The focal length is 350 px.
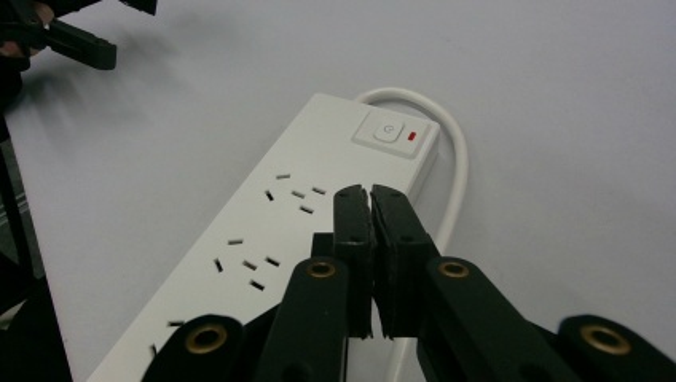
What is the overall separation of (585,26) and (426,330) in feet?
1.016

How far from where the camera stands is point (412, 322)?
7.7cm

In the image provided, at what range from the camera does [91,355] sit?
171mm

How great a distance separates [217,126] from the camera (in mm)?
260

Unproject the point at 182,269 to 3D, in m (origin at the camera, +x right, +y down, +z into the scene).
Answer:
(-0.074, 0.038, 0.165)

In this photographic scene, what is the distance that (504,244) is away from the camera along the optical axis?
17.7 cm

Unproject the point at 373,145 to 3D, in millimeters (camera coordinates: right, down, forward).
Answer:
(20, -25, 193)

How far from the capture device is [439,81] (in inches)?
10.04

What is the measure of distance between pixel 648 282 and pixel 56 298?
30.2 centimetres

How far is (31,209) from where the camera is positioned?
0.236 metres

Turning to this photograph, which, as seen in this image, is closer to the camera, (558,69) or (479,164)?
(479,164)

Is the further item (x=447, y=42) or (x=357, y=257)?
(x=447, y=42)

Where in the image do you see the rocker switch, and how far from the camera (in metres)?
[397, 134], 0.194 metres

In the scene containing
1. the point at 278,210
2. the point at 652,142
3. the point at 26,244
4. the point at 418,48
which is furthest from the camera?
the point at 26,244

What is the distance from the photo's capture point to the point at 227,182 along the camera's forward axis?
0.226 metres

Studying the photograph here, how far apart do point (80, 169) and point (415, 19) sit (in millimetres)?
298

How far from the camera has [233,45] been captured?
32.7 centimetres

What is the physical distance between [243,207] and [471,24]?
9.76 inches
